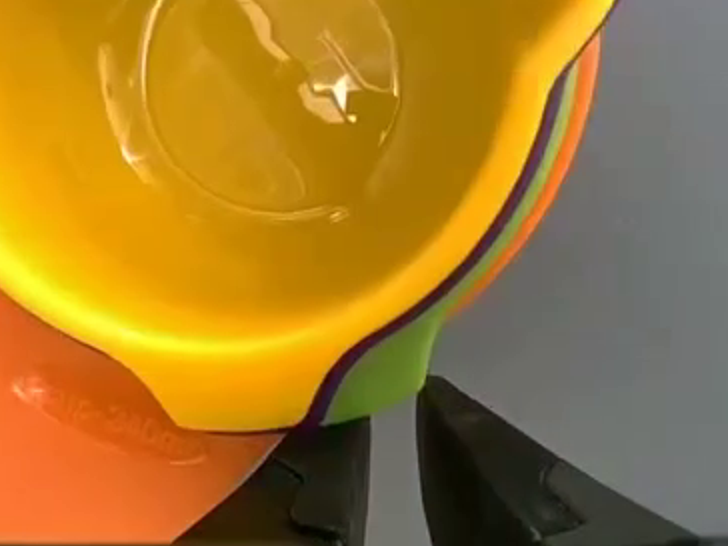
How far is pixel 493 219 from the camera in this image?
0.079 m

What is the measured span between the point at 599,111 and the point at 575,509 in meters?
0.092

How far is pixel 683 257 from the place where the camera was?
0.137m

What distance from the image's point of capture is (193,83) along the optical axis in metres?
0.117

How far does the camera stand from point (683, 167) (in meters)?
0.134

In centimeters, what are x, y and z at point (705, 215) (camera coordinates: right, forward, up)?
(7.0, 13.5, 1.2)

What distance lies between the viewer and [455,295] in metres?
0.084

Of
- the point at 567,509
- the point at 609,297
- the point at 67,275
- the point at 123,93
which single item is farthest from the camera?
the point at 609,297

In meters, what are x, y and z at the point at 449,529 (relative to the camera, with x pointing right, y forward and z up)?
(0.012, 0.087, -0.035)

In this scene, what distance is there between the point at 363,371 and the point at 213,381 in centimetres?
2.0

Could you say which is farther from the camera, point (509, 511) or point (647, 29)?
point (647, 29)

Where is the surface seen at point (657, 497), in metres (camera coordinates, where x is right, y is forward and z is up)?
(0.066, 0.145, -0.050)

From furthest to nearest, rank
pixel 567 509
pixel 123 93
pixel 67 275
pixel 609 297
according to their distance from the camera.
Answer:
pixel 609 297 → pixel 123 93 → pixel 67 275 → pixel 567 509

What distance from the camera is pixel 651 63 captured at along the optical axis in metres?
0.131

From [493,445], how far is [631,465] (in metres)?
0.082

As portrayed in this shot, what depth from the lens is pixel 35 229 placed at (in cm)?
8.6

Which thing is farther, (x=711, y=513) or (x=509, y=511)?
(x=711, y=513)

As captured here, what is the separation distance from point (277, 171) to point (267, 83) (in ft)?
0.051

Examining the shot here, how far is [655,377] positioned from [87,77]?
0.413 feet

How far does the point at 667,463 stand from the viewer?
14.4 cm

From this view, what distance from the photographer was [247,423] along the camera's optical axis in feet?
0.279

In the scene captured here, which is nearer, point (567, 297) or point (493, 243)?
point (493, 243)
